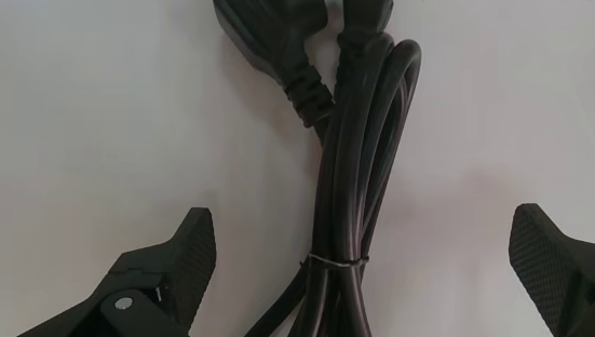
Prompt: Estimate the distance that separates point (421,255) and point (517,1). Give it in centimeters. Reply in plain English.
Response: The distance separating point (421,255) and point (517,1) is roughly 11.0 cm.

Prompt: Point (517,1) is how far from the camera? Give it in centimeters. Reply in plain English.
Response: From where the picture was taken, point (517,1) is about 18.7 cm away.

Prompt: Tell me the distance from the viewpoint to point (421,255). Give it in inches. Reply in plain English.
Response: The range from the camera to point (421,255) is 7.0 in.

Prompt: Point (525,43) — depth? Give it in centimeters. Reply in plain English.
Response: Point (525,43) sits 18.7 cm from the camera.

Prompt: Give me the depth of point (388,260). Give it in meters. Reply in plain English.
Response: From where the picture was taken, point (388,260) is about 0.173 m away.

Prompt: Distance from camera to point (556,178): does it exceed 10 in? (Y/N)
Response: N

